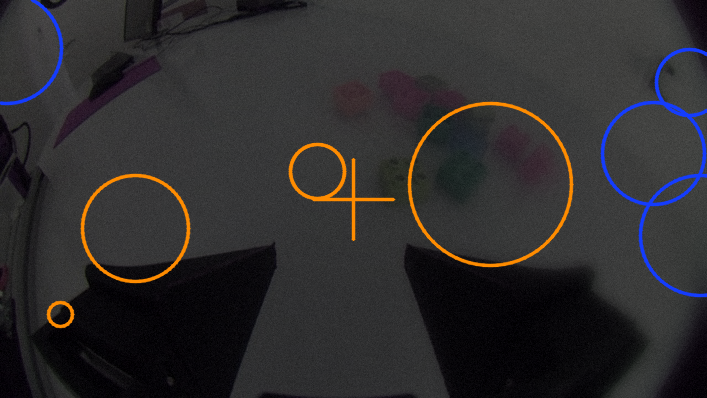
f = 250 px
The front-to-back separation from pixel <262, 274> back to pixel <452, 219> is 0.084 m.
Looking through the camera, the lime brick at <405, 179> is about 0.169 m away.
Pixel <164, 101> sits 0.308 m from the camera.
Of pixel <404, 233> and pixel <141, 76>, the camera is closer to pixel <404, 233>.
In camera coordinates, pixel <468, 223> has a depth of 0.172 m.
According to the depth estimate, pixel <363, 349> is 0.119 m from the camera.
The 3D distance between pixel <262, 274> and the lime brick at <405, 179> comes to 0.115 m.
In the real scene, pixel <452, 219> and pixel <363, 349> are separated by 0.112 m, point to point.
